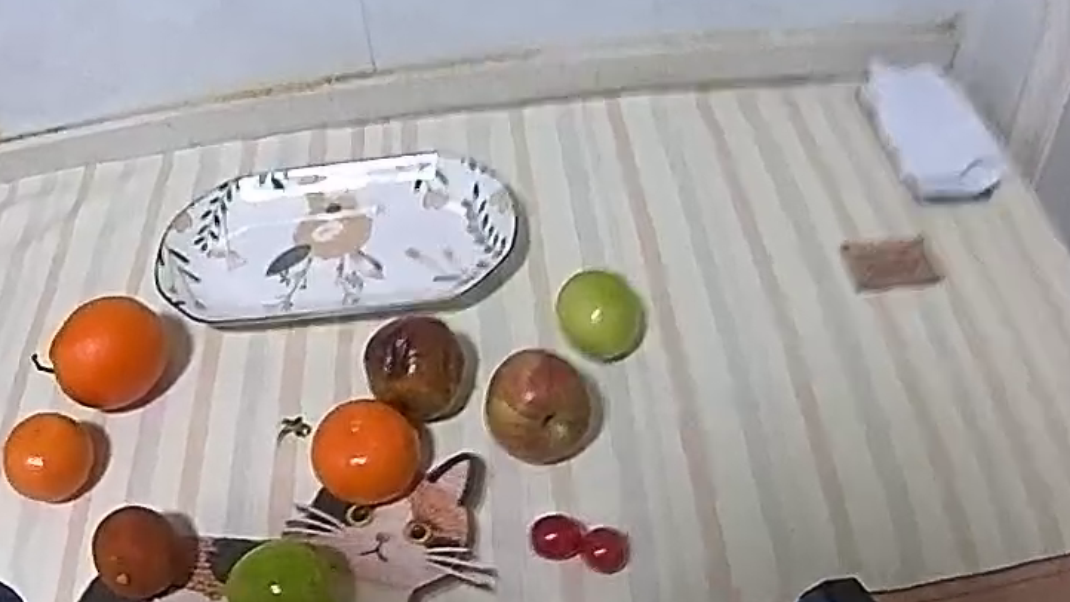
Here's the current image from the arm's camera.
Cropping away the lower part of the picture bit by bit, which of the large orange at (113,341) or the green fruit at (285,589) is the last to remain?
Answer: The large orange.
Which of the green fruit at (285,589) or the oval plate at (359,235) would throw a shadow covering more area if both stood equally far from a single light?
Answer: The oval plate.
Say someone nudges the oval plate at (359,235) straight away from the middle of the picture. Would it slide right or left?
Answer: Left.
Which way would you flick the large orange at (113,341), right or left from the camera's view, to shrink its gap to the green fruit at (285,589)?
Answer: Right.
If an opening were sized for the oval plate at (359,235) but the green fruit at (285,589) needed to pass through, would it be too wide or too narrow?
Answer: Too wide.
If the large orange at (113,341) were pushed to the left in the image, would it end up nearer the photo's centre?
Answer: No.
